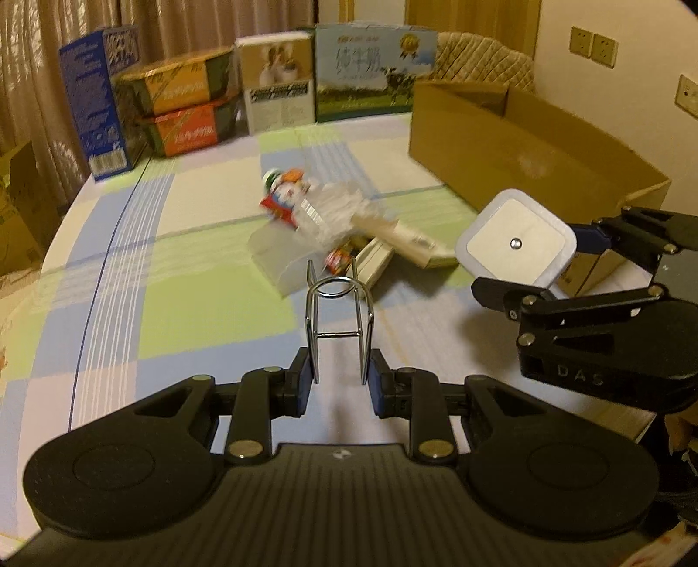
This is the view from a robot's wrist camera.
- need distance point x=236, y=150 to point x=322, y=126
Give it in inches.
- About 6.7 inches
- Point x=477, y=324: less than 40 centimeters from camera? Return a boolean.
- True
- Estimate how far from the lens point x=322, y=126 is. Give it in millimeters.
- About 564 millimeters
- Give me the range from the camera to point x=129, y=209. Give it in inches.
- About 15.4 inches
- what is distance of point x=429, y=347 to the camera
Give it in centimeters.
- About 24.4 centimeters
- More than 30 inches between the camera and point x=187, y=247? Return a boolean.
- False
